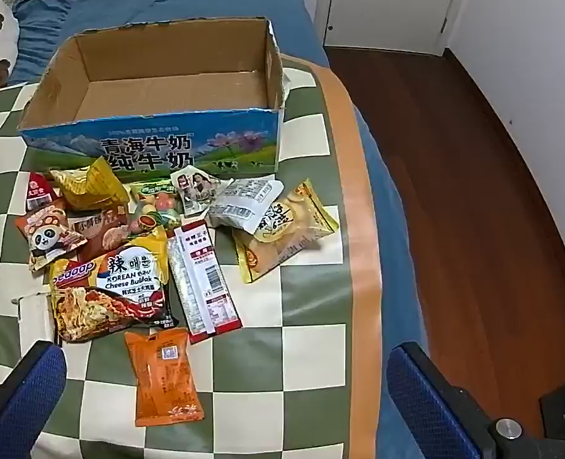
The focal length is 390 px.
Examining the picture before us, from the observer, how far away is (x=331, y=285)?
34.7cm

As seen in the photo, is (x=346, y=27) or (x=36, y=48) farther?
(x=346, y=27)

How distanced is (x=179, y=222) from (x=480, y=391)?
4.069 ft

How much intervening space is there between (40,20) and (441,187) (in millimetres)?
1871

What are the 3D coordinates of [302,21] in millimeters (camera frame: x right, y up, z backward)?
(99, 803, -1367)

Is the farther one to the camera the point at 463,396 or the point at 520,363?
the point at 520,363

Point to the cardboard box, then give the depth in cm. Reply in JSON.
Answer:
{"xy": [77, 86], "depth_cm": 42.8}

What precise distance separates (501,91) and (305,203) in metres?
2.006

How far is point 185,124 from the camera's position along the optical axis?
0.320m

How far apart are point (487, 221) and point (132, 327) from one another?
1.586m

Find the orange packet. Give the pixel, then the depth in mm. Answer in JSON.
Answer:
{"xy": [165, 376], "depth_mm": 287}

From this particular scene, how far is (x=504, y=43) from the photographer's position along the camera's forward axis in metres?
1.649

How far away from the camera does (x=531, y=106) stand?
1594 millimetres

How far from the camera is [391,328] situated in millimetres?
366

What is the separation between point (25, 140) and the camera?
0.994ft

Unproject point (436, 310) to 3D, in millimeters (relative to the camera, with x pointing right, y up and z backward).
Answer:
(547, -280, -1281)

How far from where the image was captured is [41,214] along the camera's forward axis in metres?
0.334

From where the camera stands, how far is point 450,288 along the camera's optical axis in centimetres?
133.0

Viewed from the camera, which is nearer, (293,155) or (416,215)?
(293,155)
